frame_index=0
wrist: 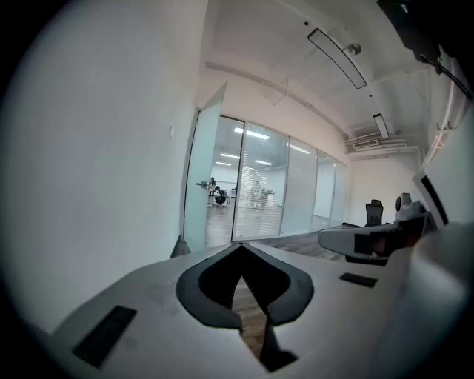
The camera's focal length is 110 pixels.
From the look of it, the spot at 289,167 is 7.6 ft from the camera.
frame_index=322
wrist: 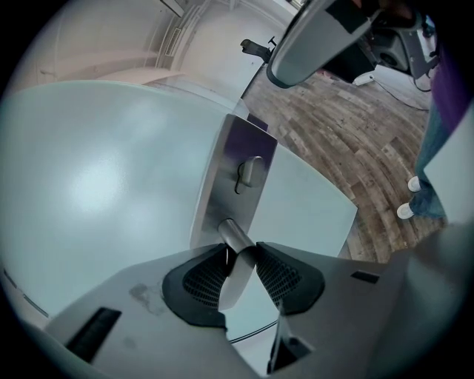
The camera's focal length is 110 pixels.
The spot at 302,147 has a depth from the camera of 3.7 ft.
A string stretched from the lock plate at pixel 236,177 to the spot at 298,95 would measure 6.7 ft.
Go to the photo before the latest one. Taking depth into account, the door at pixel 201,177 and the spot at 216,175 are 2.2 ft apart.
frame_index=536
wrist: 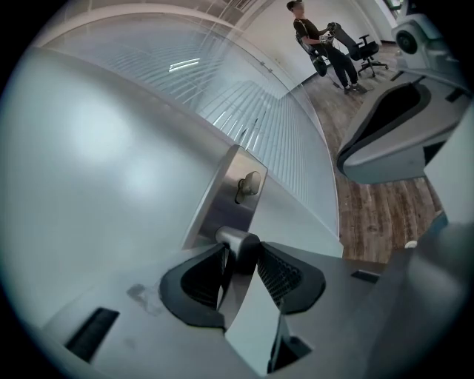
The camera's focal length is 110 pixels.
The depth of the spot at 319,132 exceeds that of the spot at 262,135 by 2.3 ft.
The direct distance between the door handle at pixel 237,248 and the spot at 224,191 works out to 0.2 ft.
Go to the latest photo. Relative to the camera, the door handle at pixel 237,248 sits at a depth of 0.3 ft.
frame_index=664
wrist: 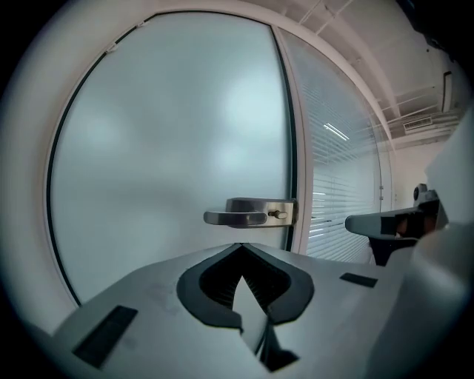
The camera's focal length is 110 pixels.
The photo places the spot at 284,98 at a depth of 1.0 ft.
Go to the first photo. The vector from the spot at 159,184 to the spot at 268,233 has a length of 7.1 ft.
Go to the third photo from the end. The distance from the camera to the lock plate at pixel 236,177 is 0.4 ft.
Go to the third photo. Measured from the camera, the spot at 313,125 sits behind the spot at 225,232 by 2.7 ft.
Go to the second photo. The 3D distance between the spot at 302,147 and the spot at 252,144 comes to 4.3 ft.
